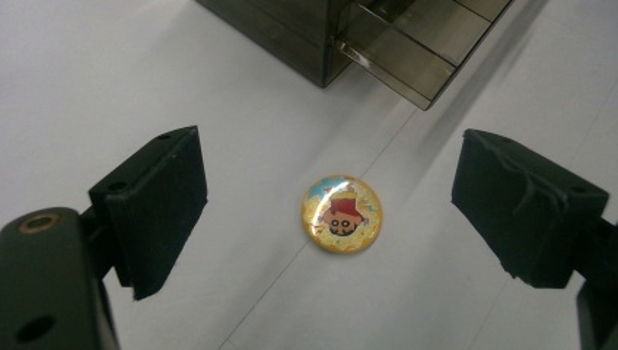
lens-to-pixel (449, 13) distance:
234 mm
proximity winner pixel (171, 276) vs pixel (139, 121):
pixel (171, 276)
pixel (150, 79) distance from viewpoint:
212 mm
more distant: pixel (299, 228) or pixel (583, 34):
pixel (583, 34)
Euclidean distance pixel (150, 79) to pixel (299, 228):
143 mm
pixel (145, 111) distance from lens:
202 mm
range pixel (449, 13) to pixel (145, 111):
226 mm
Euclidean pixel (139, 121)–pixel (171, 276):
100 mm
